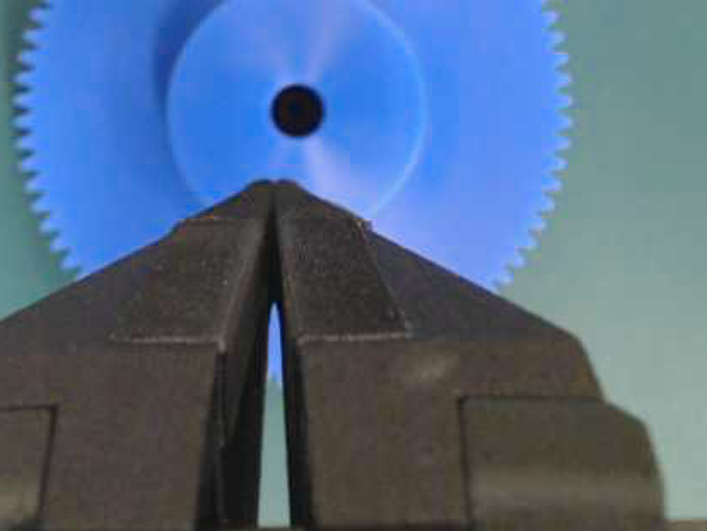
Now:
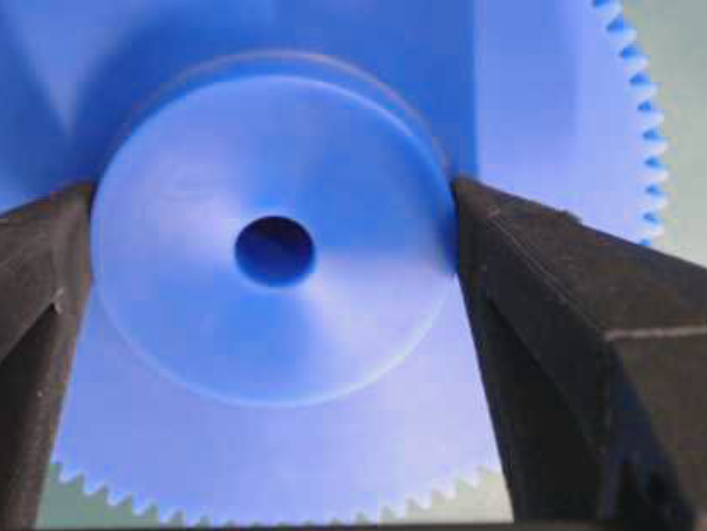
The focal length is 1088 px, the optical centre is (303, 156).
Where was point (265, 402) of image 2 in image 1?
hidden
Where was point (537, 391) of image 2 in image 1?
on the gripper
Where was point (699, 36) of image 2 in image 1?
[588, 4]
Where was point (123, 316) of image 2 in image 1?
[190, 148]
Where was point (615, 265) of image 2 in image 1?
on the gripper
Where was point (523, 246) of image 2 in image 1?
on the gripper
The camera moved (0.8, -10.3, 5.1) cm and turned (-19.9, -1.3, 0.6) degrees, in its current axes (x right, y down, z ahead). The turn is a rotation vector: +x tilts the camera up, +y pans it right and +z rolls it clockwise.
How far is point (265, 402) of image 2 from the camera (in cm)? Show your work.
Same point in image 1: hidden, so can't triangulate
Estimated depth ≈ 16.9 cm
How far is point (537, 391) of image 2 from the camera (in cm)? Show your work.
Same point in image 1: it moves with the camera, so can't triangulate
Estimated depth ≈ 13.4 cm
